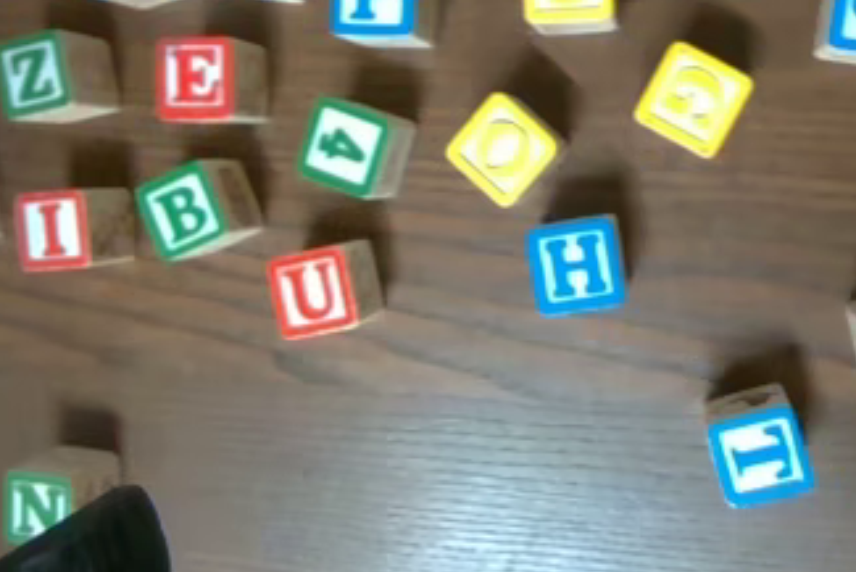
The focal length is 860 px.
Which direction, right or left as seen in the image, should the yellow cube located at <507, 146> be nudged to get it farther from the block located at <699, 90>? left
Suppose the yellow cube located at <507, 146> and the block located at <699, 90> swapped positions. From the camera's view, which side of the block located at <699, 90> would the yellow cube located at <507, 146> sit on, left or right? right
